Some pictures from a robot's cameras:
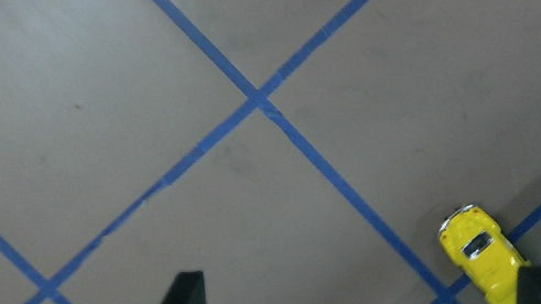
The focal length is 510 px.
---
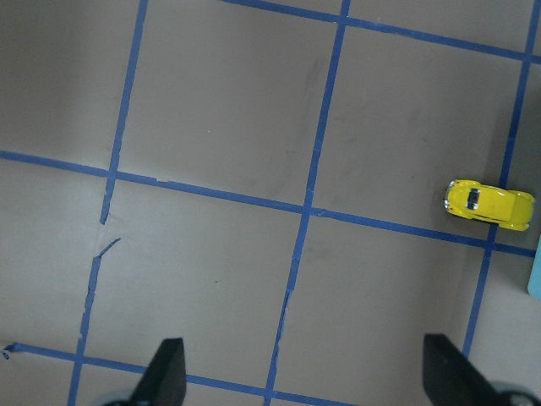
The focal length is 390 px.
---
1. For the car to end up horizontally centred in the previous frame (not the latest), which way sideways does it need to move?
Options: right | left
left
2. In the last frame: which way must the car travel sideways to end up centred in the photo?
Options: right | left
left
